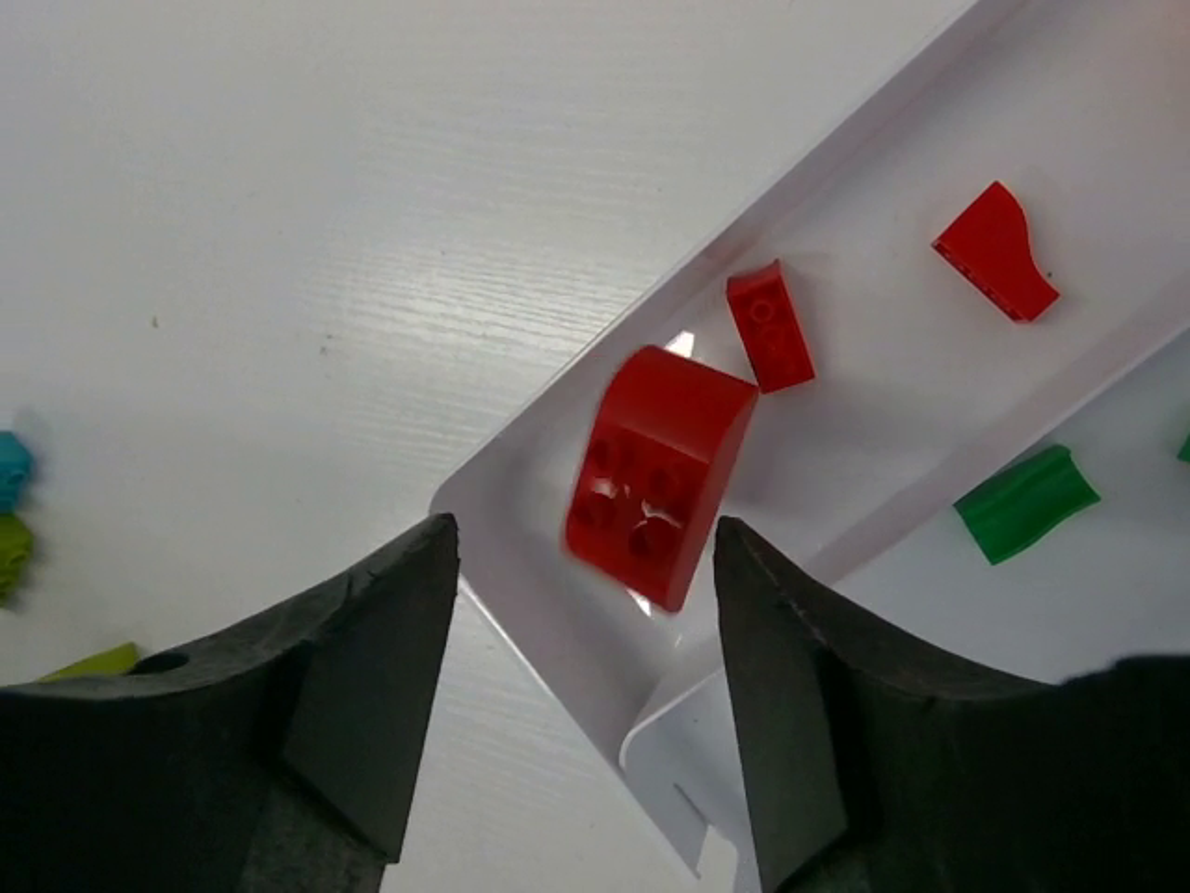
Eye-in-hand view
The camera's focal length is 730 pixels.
From the middle of the image, which direction, right or left, should a sideways sweep go so that it meets the green brick at column 1023, row 503 on its way to the border?
right
Would the green brick at column 1023, row 503 be left of centre in a horizontally flipped copy of this image?
yes
